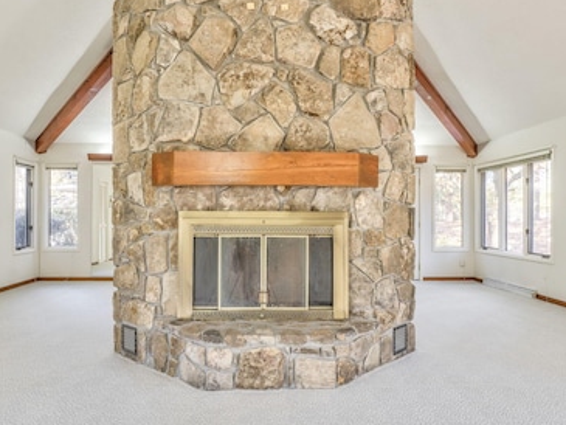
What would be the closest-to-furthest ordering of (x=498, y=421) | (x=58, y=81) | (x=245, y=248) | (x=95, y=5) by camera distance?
(x=498, y=421) < (x=245, y=248) < (x=95, y=5) < (x=58, y=81)

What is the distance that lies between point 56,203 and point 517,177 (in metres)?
6.74

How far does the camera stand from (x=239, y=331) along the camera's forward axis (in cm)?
270

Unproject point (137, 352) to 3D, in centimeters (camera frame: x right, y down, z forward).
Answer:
(-101, 97, 308)

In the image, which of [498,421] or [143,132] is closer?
[498,421]

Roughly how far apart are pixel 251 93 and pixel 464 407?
7.31ft

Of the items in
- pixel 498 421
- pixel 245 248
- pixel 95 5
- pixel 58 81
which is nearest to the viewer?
pixel 498 421

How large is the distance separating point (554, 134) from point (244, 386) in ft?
15.4

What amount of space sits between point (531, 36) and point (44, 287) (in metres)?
6.49

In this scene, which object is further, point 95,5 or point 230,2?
point 95,5

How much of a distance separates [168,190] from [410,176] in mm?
1733

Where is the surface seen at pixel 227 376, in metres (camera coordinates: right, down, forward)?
(-0.34, 0.98, 2.69)

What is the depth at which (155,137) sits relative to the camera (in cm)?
298

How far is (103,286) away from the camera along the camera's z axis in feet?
20.8

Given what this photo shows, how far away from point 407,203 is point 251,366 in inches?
62.3

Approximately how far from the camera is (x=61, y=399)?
2482 mm

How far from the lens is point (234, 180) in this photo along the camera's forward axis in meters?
2.78

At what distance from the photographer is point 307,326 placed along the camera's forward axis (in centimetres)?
280

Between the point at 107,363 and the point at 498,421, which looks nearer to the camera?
the point at 498,421

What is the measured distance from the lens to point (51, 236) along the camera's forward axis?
270 inches

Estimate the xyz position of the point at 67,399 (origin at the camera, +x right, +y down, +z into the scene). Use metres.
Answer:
(-1.21, 1.04, 2.48)

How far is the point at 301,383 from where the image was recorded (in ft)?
8.90

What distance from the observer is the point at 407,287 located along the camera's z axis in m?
3.32
